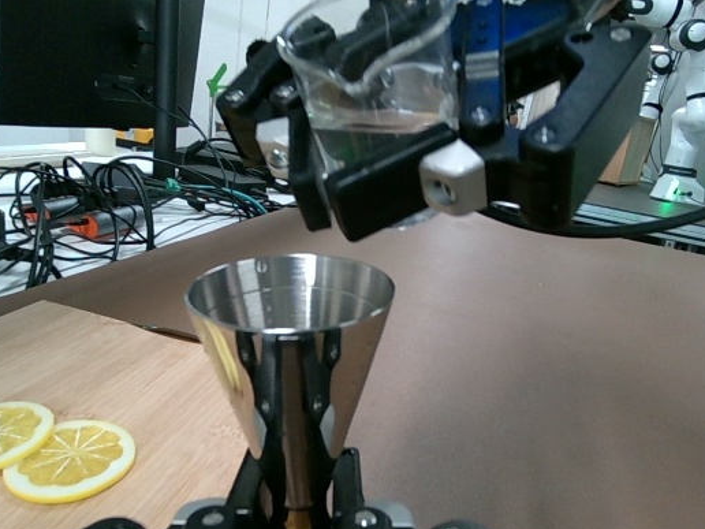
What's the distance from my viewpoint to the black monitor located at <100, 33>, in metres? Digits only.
0.849
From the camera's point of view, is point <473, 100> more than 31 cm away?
no
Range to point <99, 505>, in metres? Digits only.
0.231
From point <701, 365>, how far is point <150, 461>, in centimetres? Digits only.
55.5
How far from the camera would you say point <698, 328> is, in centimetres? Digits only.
67.8
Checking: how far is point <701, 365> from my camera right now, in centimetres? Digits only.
56.0
